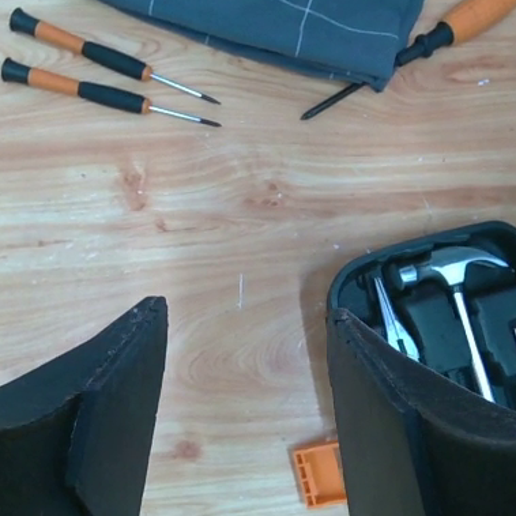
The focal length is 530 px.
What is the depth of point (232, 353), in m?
0.340
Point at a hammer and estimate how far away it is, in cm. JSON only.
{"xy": [447, 264], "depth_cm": 34.0}
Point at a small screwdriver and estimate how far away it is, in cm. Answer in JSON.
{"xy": [14, 72], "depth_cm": 33.5}
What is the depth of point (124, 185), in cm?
34.6
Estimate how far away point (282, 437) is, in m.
0.336
